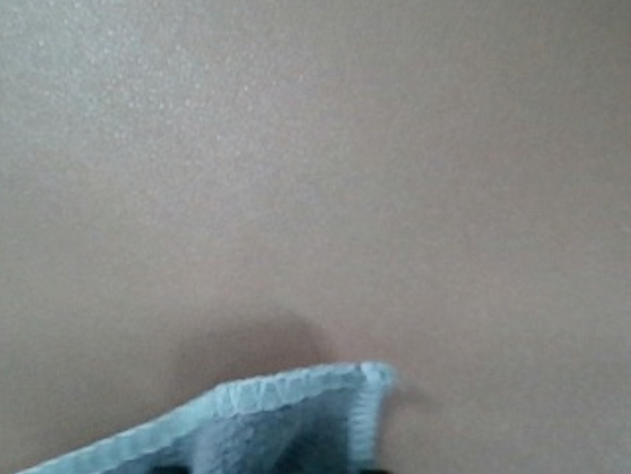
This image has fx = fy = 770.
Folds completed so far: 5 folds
(1) Depth of the point at (543, 411) from the viewer in centimetres? Roughly is fine. Reply in plain English.
Solution: The distance from the camera to the point at (543, 411) is 16 cm.
(2) Please give distance of the point at (312, 60) from the point at (336, 378). I need it in centimetres. Roughly is fine. Reply in plain English.
Solution: The distance from the point at (312, 60) to the point at (336, 378) is 7 cm.
(3) distance camera the point at (476, 287)
I need it in centimetres. Roughly is fine. Reply in plain English.
Solution: The point at (476, 287) is at a depth of 16 cm.
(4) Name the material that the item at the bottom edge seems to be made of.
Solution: Soft woven fabric
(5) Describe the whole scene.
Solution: A plain, brownish-grey surface fills most of the view, with a soft sheen toward the upper left. At the bottom, the corner of a grey-blue cloth with a paler stitched edge pokes into the frame, and the image is a little blurry.
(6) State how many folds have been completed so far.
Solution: 5 folds
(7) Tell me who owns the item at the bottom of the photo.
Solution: I can't tell who owns it from the photo.
(8) The towel at (282, 429) and the point at (373, 334): distance in centimetres? Roughly is fine. Reply in plain English.
Solution: The direct distance between the towel at (282, 429) and the point at (373, 334) works out to 3 cm.
